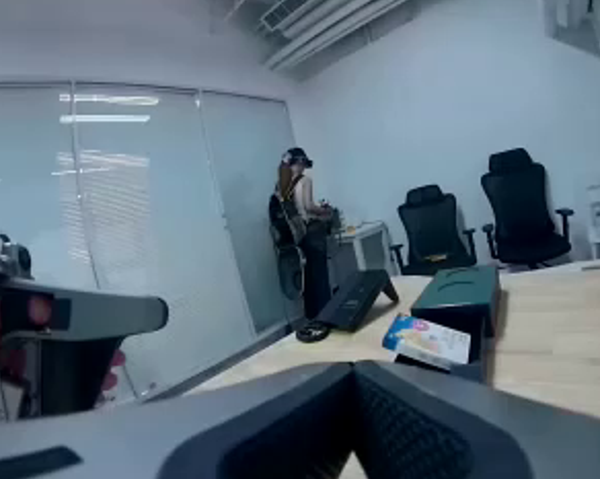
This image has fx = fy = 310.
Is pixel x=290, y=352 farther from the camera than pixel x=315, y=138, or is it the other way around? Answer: Pixel x=315, y=138
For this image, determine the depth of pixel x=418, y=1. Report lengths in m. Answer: Around 2.34 metres
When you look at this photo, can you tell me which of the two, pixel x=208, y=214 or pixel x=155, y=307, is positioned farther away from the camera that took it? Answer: Pixel x=208, y=214
